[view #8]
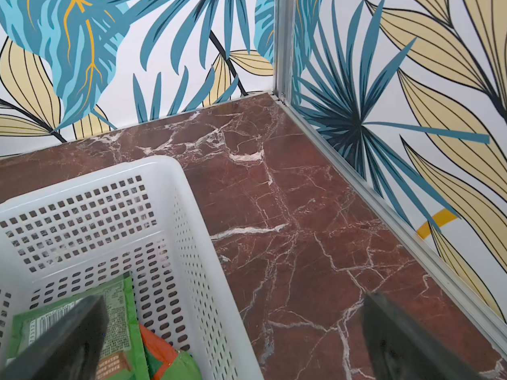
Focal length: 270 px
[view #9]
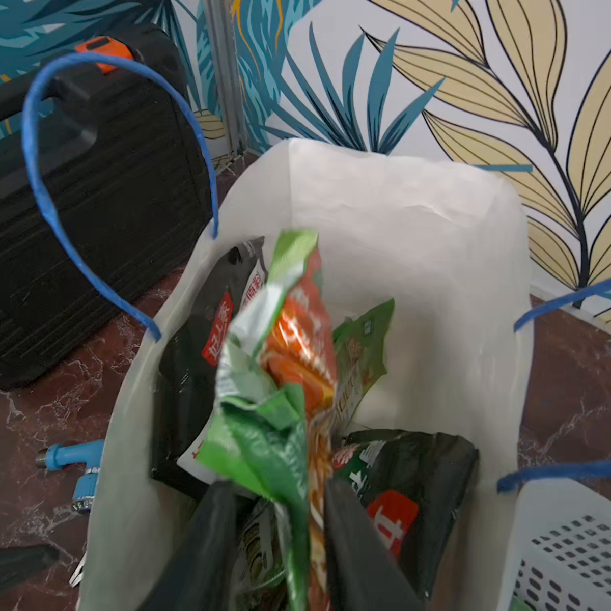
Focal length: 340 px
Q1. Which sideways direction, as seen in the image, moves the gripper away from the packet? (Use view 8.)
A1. right

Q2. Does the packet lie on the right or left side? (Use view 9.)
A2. right

